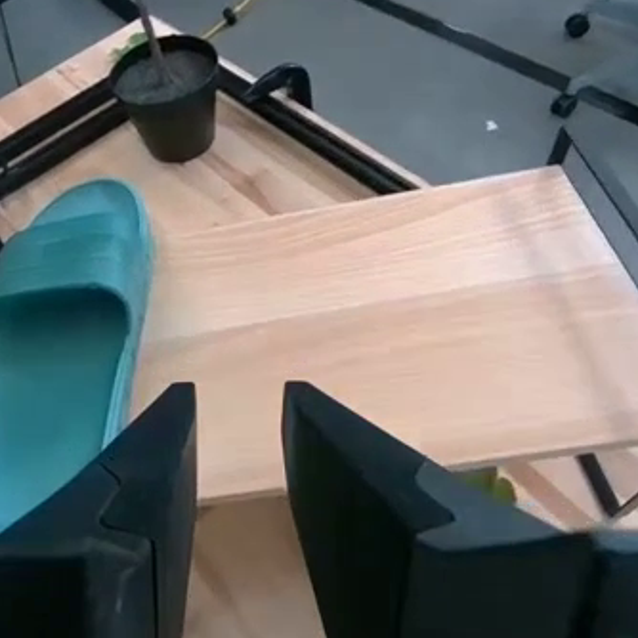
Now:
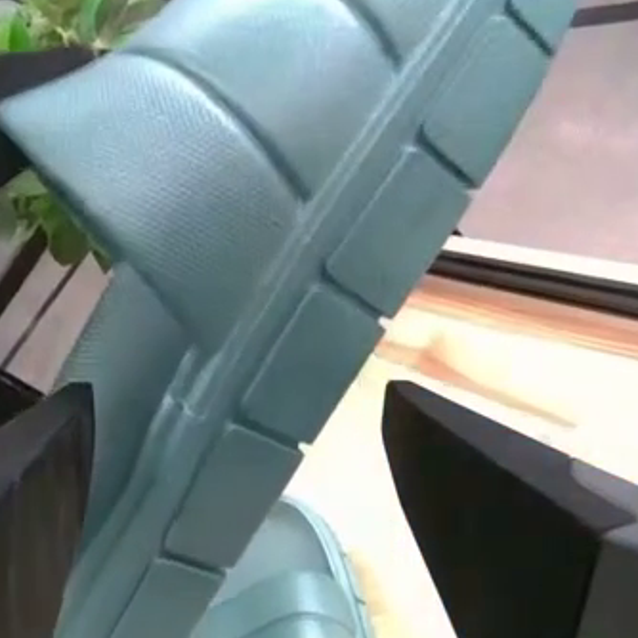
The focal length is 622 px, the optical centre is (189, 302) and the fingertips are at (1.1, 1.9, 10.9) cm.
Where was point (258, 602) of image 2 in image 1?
[81, 225]
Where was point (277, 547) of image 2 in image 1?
[106, 203]
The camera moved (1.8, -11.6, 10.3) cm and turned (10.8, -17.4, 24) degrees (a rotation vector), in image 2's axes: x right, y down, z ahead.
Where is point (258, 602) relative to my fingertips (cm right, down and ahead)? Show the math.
Same point in image 1: (81, 225)
Lens distortion: small
Corrected for the turn = (81, 225) rotated by (-10.8, 17.4, -24) degrees = (269, 351)
Shift in y = 351 - 602 = -251 px
Pixels from centre = 351 - 302 = 49 px
Depth = (focal length × move down - pixels from centre × move ahead) / shift = (622 × (-11.6) - 49 × 10.3) / (-251) = (-7215.2 - 504.7) / (-251) = -7719.9 / (-251) = 30.8 cm
Right of the camera ≈ 3.5 cm
Down from the camera ≈ 15.0 cm
From the fingertips = (right, down, depth) - fingertips = (3.5, 15.0, 30.8) - (1.1, 1.9, 10.9) = (2.4, 13.1, 19.9) cm
Between the fingers? no
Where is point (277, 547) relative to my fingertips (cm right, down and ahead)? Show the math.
Same point in image 1: (106, 203)
Lens distortion: small
Corrected for the turn = (106, 203) rotated by (-10.8, 17.4, -24) degrees = (283, 321)
Shift in y = 321 - 547 = -226 px
Pixels from centre = 321 - 302 = 19 px
Depth = (focal length × move down - pixels from centre × move ahead) / shift = (622 × (-11.6) - 19 × 10.3) / (-226) = (-7215.2 - 195.7) / (-226) = -7410.9 / (-226) = 32.8 cm
Right of the camera = (x - centre x) × depth / focal length = (277 - 189) × 32.8 / 622 = 4.6 cm
Down from the camera = (y - centre y) × depth / focal length = (547 - 302) × 32.8 / 622 = 12.9 cm
From the fingertips = (right, down, depth) - fingertips = (4.6, 12.9, 32.8) - (1.1, 1.9, 10.9) = (3.5, 11.0, 21.9) cm
Between the fingers? no
